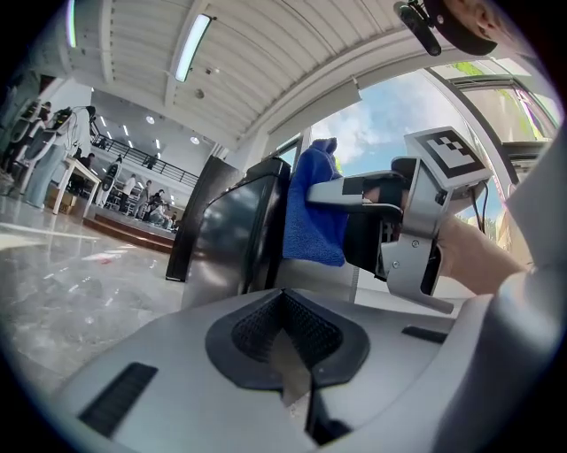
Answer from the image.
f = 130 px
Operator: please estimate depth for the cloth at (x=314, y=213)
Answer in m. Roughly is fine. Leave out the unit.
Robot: 0.16
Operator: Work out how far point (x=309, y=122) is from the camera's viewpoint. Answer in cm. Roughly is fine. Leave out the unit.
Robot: 149
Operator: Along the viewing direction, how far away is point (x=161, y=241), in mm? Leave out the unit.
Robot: 1736
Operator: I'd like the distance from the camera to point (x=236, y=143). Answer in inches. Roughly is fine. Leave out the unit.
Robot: 120
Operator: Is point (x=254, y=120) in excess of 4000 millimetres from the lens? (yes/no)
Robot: no
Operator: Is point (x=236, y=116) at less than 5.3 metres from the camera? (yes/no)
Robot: yes
